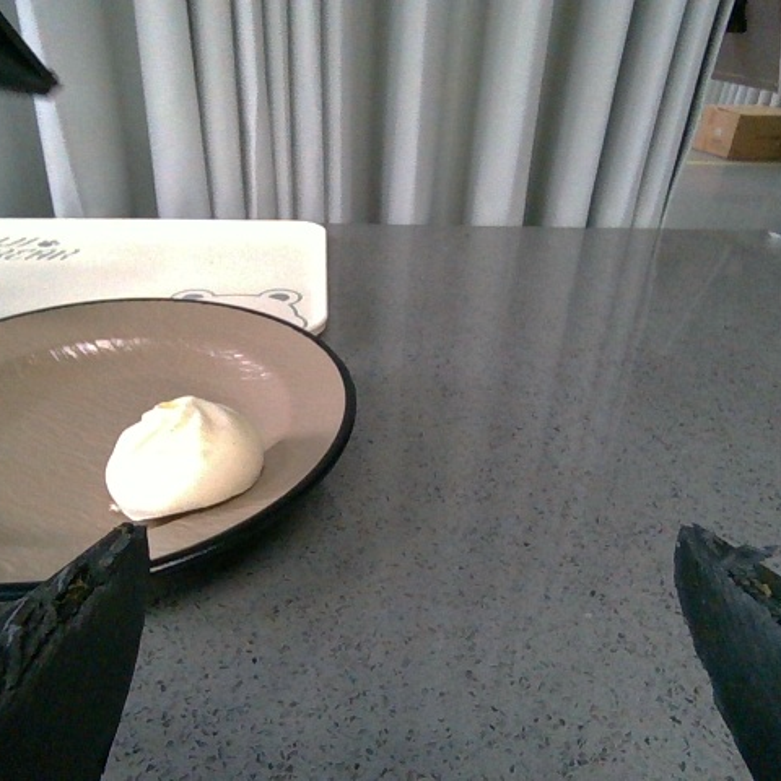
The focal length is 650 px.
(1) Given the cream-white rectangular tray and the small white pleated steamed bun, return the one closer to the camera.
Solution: the small white pleated steamed bun
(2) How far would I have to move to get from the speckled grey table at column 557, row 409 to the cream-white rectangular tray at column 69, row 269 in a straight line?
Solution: 16.8 in
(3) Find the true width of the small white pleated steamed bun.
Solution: 2.4 in
